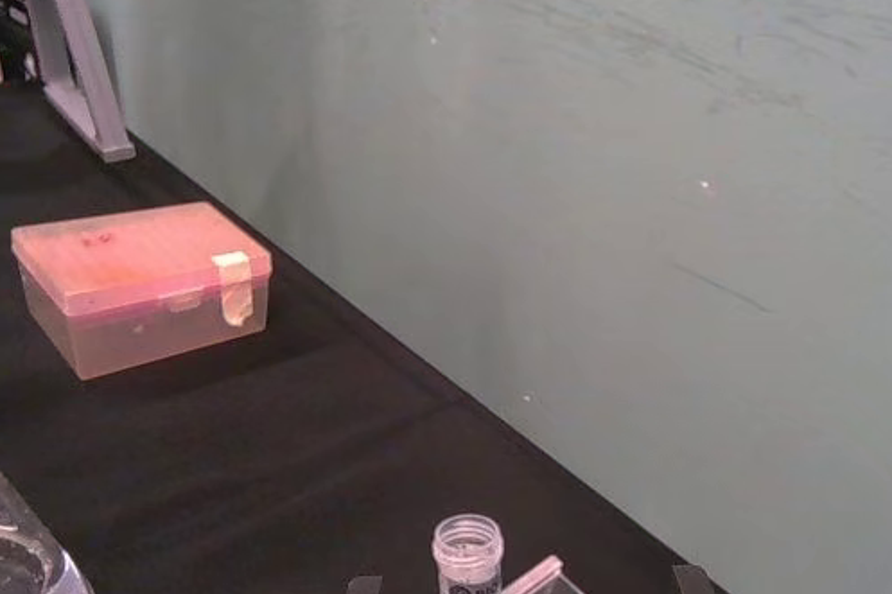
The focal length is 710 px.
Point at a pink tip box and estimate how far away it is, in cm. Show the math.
Pixel: (133, 288)
Edge pixels: (29, 305), (269, 272)
Size in the image = √((269 − 29)² + (305 − 272)²) = 242 px
True size ≈ 13.0 cm
Distance from the camera = focal length × true size / size in the image = 710 × 13.0 / 242 = 38.1 cm
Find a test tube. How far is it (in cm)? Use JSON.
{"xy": [469, 539], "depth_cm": 19.1}
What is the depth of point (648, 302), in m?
0.741
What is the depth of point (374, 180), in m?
0.976
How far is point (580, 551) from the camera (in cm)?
35.2
